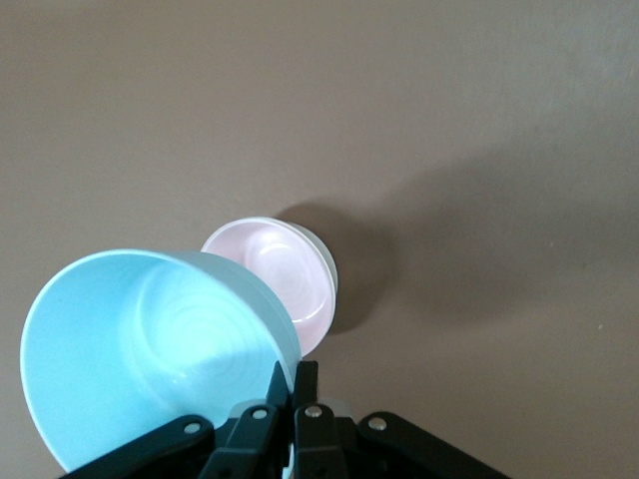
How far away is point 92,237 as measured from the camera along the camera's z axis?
0.42 metres

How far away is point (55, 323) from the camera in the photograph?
0.15 meters

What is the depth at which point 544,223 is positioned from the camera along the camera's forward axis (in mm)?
274

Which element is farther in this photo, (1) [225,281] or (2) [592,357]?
(2) [592,357]

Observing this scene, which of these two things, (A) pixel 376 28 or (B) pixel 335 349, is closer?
(A) pixel 376 28

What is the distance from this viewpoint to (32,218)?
1.470 ft

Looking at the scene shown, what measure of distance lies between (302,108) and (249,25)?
82 mm

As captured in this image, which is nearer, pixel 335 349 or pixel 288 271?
pixel 288 271

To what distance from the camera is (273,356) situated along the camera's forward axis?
182mm

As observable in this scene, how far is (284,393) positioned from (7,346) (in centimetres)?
56.6

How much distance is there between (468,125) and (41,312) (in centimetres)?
27.4

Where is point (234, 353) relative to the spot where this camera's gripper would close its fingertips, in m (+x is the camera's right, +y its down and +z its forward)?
(-0.032, -0.005, 0.023)

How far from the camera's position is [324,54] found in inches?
11.87

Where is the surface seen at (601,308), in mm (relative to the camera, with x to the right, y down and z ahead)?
(199, 48, 273)

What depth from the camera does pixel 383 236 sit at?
31.5cm

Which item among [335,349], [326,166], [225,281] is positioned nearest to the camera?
[225,281]

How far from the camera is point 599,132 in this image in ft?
0.83

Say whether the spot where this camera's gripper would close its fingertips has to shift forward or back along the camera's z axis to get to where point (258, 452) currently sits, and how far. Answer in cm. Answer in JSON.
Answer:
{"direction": "back", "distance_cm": 7.0}

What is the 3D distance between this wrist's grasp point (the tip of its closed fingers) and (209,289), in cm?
6.0

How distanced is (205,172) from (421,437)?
0.31 m

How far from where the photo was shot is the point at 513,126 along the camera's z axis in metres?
0.27

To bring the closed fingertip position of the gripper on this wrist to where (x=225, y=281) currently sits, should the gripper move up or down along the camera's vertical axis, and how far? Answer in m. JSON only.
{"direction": "up", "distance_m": 0.044}

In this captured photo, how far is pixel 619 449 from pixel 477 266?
6.72 inches

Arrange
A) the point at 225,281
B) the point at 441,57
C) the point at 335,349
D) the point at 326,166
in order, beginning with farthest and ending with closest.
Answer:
the point at 335,349 → the point at 326,166 → the point at 441,57 → the point at 225,281

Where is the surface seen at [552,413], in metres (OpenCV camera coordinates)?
(0.180, 0.135, 0.299)

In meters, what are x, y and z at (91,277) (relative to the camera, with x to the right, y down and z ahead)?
(-0.097, 0.016, 0.162)

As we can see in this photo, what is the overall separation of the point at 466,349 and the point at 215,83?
0.31 metres
